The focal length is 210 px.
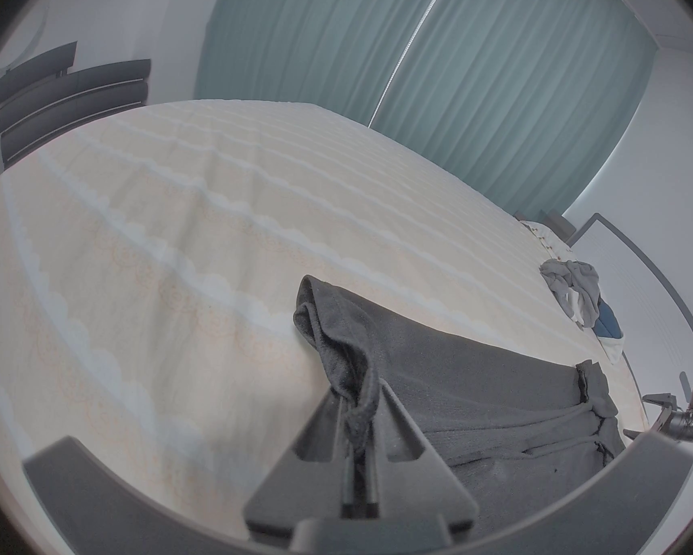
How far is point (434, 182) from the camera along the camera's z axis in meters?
0.58

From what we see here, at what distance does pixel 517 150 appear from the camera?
40.95 inches

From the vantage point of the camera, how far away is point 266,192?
19.9 centimetres

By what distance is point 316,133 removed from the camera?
1.464ft

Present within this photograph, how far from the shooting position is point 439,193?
1.655ft

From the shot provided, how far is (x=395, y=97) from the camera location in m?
1.07

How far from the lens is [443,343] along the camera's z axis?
148 mm

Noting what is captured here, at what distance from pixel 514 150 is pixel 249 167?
5.577 ft

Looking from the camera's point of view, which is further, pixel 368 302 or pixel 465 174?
pixel 465 174

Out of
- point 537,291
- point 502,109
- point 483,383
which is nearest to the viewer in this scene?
point 483,383

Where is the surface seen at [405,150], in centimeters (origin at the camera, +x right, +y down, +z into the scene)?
(27.7, -60.2, 87.2)

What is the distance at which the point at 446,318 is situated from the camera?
0.582 feet

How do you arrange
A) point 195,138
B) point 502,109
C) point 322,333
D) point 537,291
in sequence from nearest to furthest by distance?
point 322,333 → point 195,138 → point 537,291 → point 502,109

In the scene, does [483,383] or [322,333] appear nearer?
[322,333]

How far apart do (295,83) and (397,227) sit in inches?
64.01

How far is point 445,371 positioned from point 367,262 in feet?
0.36

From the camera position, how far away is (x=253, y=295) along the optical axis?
125 millimetres

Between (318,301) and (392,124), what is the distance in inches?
60.32

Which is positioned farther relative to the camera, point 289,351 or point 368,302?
point 368,302

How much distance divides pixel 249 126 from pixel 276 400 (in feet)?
1.48

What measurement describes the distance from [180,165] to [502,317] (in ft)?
1.36

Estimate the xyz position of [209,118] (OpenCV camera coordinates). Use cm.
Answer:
(-27.6, -31.2, 30.7)

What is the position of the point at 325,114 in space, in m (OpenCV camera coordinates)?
(-0.101, -0.714, 0.776)
